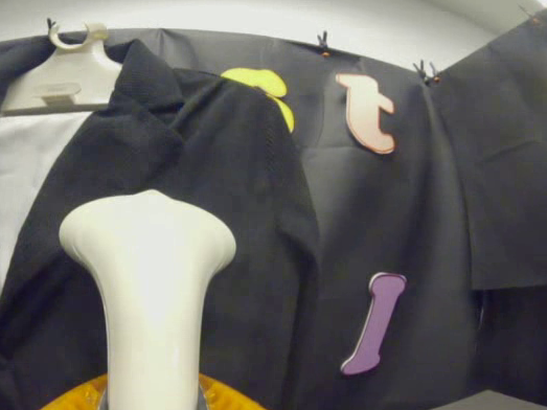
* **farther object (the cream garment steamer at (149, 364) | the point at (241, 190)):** the point at (241, 190)
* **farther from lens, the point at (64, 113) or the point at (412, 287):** the point at (412, 287)
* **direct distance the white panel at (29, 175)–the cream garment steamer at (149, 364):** 18.6 centimetres
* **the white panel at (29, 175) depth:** 19.8 centimetres
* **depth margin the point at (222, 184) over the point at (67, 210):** 5.5 centimetres
